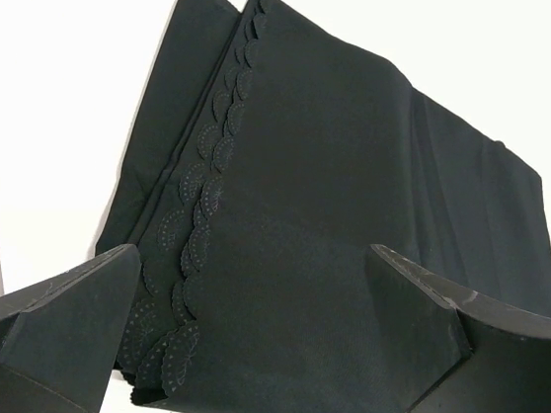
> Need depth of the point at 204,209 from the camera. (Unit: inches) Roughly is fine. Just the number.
10
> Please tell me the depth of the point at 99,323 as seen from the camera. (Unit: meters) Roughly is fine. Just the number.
0.11
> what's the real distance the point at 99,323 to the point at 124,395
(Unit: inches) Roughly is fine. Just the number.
4
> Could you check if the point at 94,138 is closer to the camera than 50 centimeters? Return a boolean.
True
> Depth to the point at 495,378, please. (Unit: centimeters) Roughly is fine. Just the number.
7
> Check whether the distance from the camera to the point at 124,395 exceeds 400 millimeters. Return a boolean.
False
